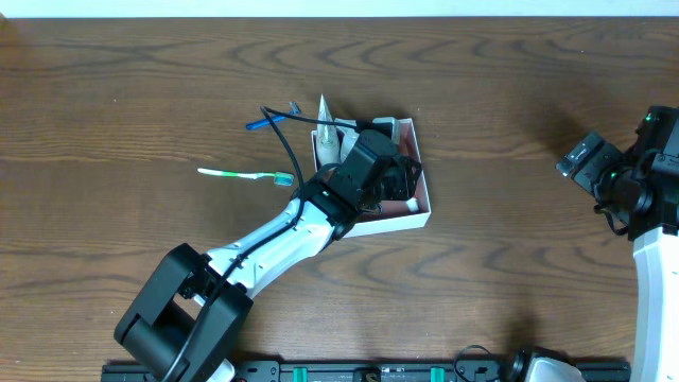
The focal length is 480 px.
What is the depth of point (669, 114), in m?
0.516
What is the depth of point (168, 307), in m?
0.477
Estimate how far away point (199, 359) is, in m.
0.438
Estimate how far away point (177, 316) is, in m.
0.473
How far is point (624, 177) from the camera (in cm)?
56.7
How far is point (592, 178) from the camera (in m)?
0.642
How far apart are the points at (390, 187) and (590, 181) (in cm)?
27.3
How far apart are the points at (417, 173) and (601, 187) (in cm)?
27.9
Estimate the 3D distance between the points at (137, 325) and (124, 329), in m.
0.013
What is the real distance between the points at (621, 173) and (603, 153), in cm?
5.6
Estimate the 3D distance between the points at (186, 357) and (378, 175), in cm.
33.4
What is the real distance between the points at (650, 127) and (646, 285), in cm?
18.3
